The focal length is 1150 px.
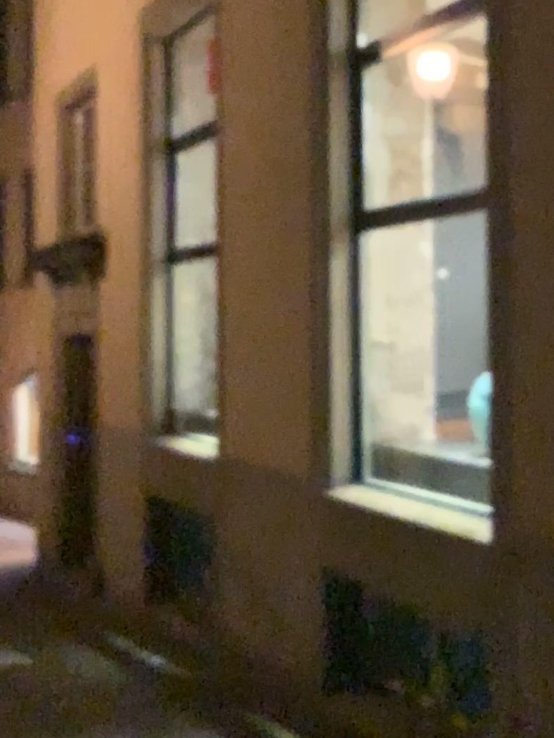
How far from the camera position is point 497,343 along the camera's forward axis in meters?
4.48

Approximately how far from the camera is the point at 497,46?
4.37m

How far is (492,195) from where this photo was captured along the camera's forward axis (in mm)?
4484

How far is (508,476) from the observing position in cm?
444

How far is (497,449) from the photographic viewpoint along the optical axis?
4.53 m

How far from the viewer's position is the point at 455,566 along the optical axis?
4.85m
